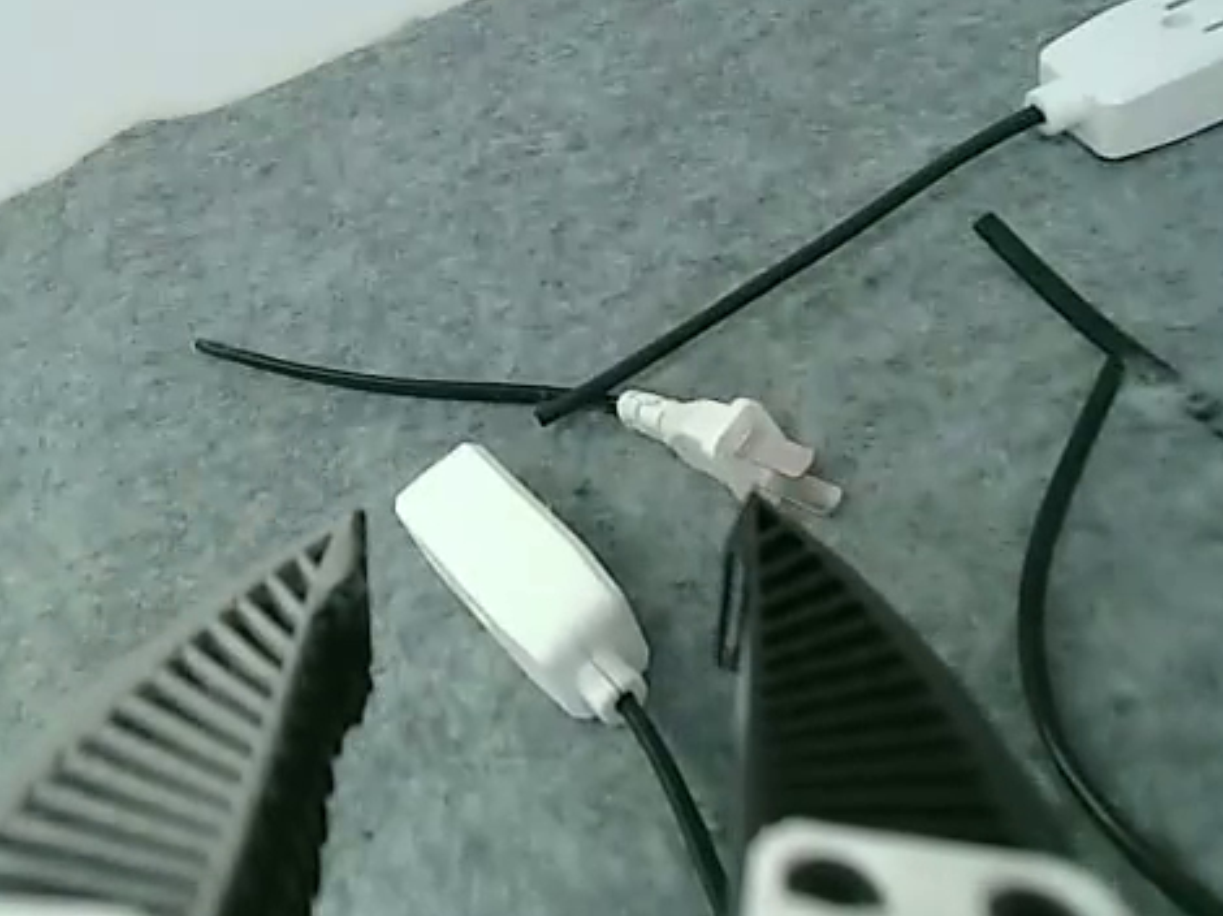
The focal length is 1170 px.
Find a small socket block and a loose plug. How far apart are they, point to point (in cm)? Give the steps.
Small socket block: pixel (519, 581), depth: about 20.4 cm
Loose plug: pixel (727, 443), depth: about 22.0 cm
Gap across the image: about 4.6 cm
Depth gap = 22.0 - 20.4 = 1.6 cm
Straight-line distance = sqrt(gap across the image^2 + depth gap^2) = sqrt(4.6^2 + 1.6^2) = 4.9 cm
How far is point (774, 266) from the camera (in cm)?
26.4
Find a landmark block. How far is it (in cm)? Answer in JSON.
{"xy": [1190, 55], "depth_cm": 24.4}
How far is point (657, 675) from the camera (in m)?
0.214
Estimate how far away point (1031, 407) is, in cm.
22.5
